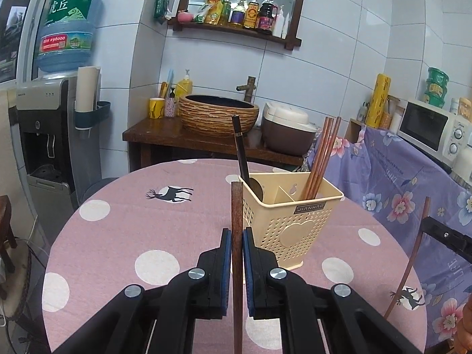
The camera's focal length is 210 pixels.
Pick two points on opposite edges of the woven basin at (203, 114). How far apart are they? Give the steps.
True size ≈ 34.2 cm
Edges: (179, 110), (255, 122)
Size in pixels = √((255 − 179)² + (122 − 110)²) = 77 px
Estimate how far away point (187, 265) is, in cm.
29.7
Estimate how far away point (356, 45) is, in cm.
98.6
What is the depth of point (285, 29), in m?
0.924
